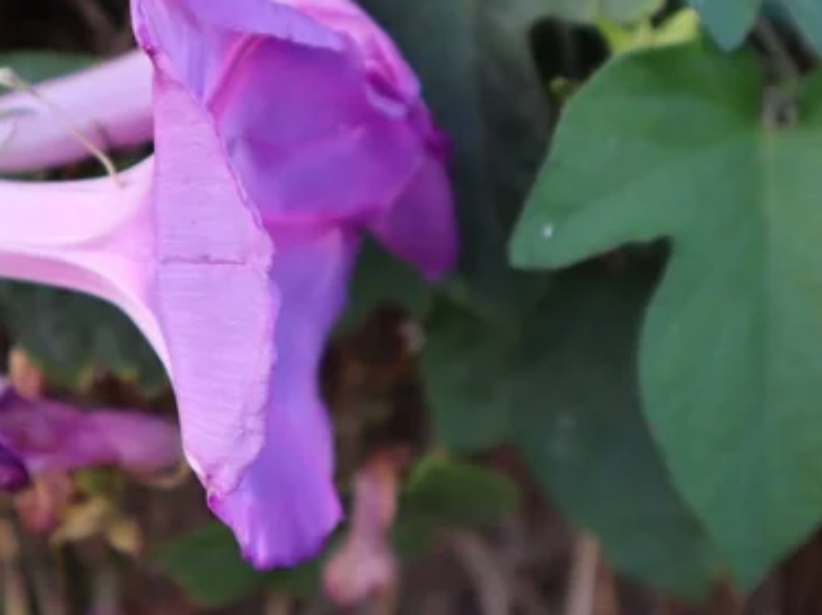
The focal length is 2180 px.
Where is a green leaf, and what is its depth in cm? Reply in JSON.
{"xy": [602, 430], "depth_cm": 32.7}
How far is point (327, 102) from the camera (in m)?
0.241
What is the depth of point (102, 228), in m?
0.231
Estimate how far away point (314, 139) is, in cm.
24.2
